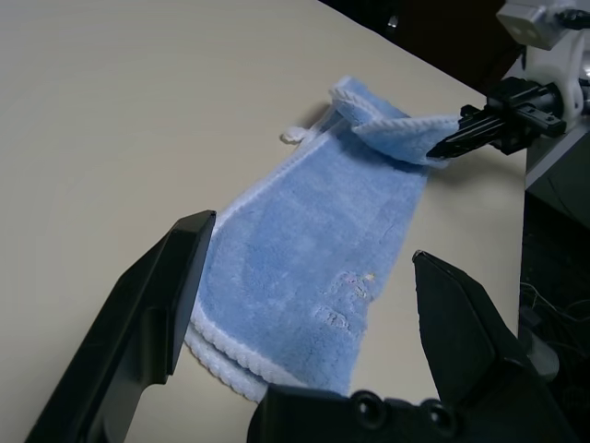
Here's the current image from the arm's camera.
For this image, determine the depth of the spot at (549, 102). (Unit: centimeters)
Estimated at 32.5 centimeters.
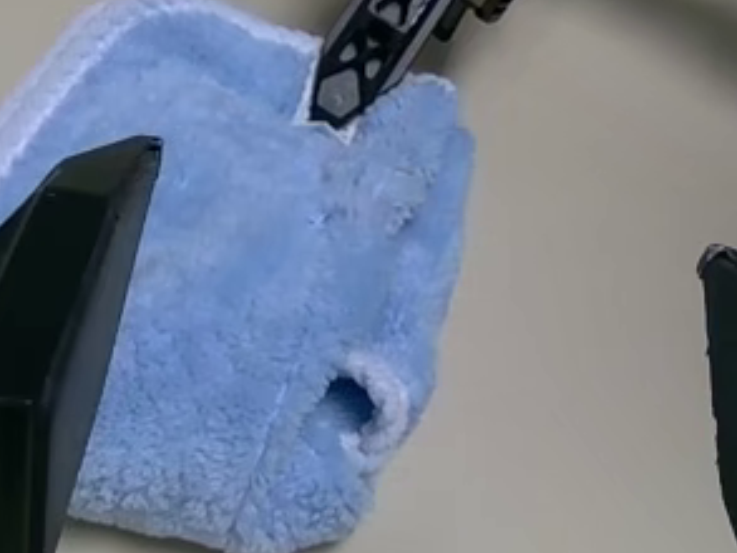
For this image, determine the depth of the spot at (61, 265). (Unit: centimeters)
Estimated at 8.9 centimeters.
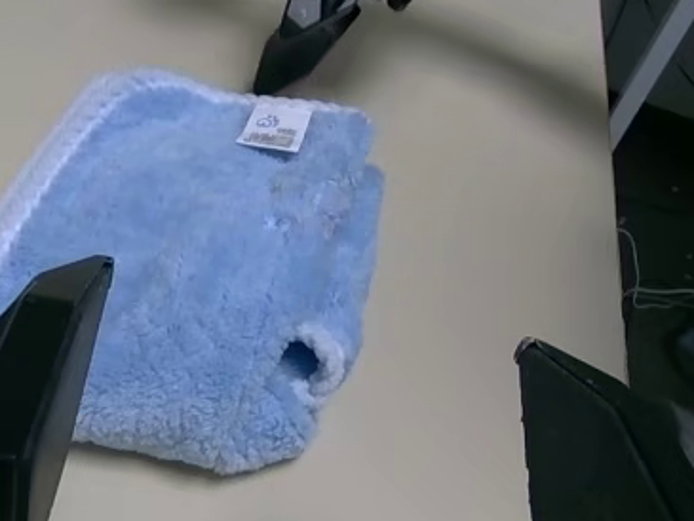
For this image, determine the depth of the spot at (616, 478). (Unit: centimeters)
Estimated at 9.7 centimeters.
